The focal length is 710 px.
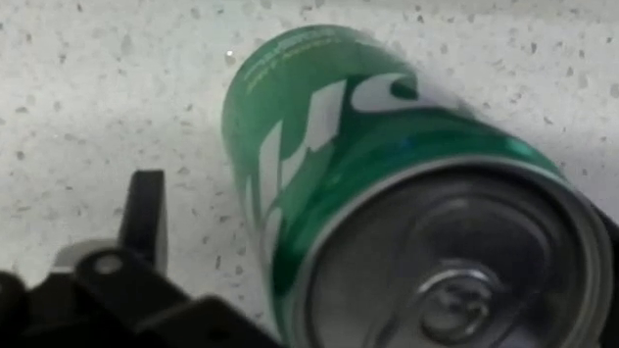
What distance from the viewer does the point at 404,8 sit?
0.687 ft

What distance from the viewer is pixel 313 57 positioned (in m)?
0.170

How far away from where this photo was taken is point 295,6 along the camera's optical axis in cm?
20.2

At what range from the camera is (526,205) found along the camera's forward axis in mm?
125

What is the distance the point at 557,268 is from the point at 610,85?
0.121 metres

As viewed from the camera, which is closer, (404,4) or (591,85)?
(404,4)

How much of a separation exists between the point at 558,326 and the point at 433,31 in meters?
0.104

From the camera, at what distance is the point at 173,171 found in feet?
0.701

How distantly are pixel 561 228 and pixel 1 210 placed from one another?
0.510 ft

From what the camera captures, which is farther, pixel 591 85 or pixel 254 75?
pixel 591 85

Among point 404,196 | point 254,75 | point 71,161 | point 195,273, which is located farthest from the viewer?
point 195,273

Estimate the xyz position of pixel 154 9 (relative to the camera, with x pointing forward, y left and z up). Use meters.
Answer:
(0.194, 0.043, 0.046)

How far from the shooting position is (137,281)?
0.359 feet

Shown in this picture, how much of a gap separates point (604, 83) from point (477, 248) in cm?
12.9

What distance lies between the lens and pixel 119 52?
196 millimetres

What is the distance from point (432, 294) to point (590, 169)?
0.137m

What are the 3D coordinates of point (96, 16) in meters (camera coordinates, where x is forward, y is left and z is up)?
(0.191, 0.059, 0.044)

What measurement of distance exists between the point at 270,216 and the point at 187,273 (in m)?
0.102

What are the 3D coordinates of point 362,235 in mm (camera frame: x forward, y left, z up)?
(121, -8, -10)

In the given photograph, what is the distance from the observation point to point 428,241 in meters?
0.124

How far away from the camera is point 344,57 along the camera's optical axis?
0.165 meters

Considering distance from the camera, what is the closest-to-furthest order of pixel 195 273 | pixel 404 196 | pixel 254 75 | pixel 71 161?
pixel 404 196 < pixel 254 75 < pixel 71 161 < pixel 195 273
